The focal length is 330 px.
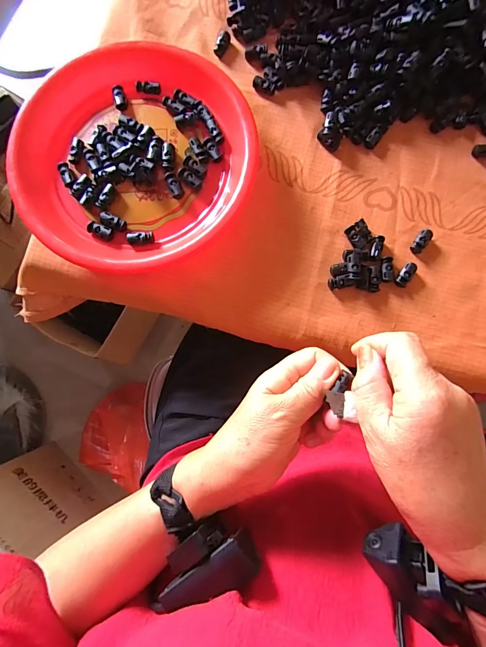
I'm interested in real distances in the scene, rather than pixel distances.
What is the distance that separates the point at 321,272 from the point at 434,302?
0.13 m

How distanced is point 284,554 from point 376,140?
423 mm

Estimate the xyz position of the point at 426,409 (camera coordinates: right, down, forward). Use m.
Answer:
(0.106, 0.050, 0.190)

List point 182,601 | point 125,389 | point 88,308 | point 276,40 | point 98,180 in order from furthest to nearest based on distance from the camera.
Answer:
point 88,308 → point 125,389 → point 276,40 → point 98,180 → point 182,601

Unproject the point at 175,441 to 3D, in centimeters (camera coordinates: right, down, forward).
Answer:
(-7.5, 13.3, 36.8)

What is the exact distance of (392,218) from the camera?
1.209ft

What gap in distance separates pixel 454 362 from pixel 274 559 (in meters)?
0.26

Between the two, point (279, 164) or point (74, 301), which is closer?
point (279, 164)

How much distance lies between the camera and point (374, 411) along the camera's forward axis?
0.21 m

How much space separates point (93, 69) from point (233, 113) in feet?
0.55

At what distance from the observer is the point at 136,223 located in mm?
356

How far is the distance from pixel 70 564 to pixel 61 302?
28.9cm

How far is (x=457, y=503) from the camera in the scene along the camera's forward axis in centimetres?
18.7

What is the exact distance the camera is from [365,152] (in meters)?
0.38

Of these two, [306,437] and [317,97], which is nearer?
[306,437]

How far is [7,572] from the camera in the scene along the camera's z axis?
214 millimetres

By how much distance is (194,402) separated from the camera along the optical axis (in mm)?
381

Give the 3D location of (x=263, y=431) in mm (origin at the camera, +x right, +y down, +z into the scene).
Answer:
(14, 75, 228)

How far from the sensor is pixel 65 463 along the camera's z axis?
815 mm

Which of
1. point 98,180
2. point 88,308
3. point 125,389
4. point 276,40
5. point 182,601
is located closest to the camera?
point 182,601

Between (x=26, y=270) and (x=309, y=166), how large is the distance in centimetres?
34.9

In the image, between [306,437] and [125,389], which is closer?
[306,437]

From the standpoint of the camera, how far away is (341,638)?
0.21 meters
